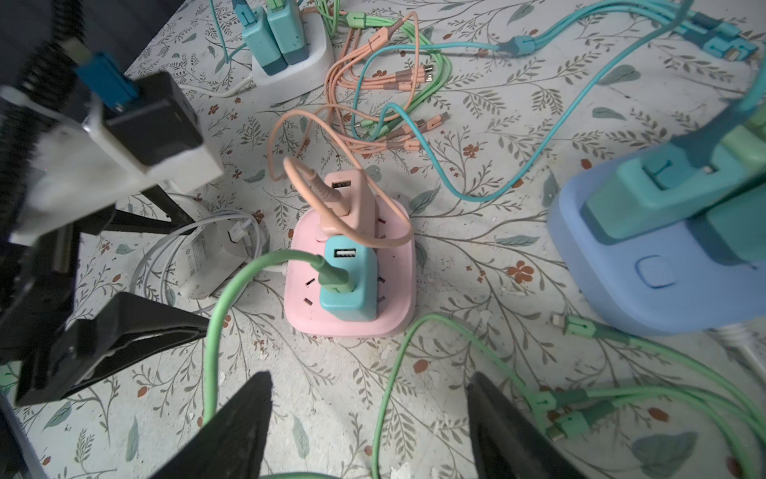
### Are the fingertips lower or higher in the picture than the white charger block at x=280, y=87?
Lower.

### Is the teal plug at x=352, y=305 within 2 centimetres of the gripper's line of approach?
Yes.

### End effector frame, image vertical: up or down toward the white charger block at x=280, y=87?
Up.

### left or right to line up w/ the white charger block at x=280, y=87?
Left.

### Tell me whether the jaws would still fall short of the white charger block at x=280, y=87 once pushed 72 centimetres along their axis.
No.

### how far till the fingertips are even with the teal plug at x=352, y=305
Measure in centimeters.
~4.6 centimetres.

